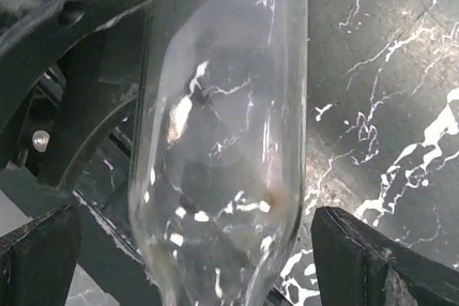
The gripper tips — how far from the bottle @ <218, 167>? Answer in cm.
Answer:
2.3 centimetres
